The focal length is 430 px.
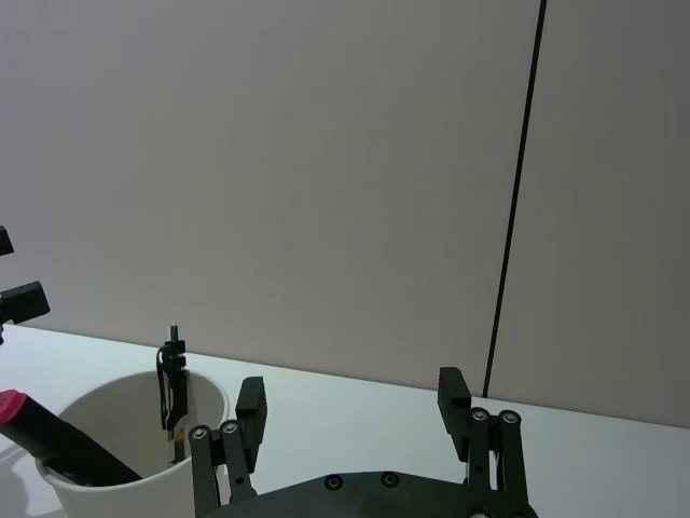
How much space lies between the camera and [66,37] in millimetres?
395

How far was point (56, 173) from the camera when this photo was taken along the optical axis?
45.2 centimetres

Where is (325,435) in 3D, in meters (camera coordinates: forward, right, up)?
(0.371, -0.015, -0.154)

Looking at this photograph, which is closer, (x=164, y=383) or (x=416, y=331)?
(x=164, y=383)

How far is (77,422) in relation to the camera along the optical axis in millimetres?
233

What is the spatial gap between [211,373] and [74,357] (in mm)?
166

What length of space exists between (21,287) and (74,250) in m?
0.276

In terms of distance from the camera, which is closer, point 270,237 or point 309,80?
point 309,80

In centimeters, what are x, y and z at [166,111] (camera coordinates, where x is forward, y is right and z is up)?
(39.7, -16.5, 13.9)

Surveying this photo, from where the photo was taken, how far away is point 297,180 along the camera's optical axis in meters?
0.390

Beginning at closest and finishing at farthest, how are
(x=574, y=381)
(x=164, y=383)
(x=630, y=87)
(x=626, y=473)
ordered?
(x=164, y=383)
(x=630, y=87)
(x=626, y=473)
(x=574, y=381)

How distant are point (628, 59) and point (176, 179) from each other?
391mm

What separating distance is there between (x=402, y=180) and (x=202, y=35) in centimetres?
21.4

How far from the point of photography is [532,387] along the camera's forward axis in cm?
40.6

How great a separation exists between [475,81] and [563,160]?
0.300 feet

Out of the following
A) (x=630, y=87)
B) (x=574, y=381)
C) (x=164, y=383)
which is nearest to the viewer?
(x=164, y=383)

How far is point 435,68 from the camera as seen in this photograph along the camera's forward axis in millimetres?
328

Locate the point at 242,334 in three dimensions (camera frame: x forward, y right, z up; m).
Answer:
(0.470, -0.111, -0.082)

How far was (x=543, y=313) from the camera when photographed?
37.7 centimetres

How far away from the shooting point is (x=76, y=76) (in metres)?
0.406

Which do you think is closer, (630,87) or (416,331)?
(630,87)

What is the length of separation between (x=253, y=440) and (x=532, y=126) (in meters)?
0.301

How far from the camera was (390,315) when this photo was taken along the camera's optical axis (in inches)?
16.36
